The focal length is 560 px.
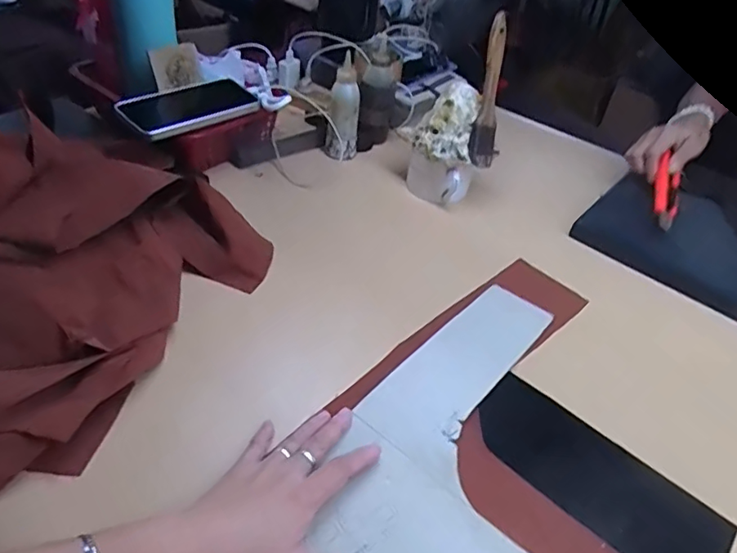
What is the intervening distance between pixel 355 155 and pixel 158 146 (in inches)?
10.49

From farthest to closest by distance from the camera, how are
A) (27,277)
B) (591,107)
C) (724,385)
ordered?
(591,107) → (724,385) → (27,277)

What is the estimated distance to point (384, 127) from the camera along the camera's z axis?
0.812 m

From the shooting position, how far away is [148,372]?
0.477 m

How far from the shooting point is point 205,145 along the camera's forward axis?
0.683 meters

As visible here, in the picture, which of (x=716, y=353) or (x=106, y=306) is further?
(x=716, y=353)

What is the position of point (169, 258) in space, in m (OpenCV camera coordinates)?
(-0.199, -0.018, 0.559)

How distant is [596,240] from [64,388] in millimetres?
585

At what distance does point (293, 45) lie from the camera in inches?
34.29

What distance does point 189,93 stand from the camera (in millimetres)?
708

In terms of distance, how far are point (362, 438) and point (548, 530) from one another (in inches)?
6.10

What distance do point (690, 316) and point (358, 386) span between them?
16.37 inches

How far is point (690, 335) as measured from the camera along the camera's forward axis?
24.97 inches

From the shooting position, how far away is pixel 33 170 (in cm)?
54.7

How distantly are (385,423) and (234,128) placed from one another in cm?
42.6

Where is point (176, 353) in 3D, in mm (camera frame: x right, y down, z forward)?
(-172, 69, 502)

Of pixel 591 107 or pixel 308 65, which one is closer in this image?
pixel 308 65

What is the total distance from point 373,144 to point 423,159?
139 mm

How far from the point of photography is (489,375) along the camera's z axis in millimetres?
515

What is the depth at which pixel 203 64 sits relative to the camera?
78.2cm

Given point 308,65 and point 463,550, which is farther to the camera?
point 308,65

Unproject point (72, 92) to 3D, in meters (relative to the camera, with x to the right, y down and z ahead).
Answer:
(-0.402, -0.249, 0.759)

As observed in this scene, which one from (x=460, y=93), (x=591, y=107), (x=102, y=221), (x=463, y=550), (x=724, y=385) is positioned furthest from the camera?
(x=591, y=107)
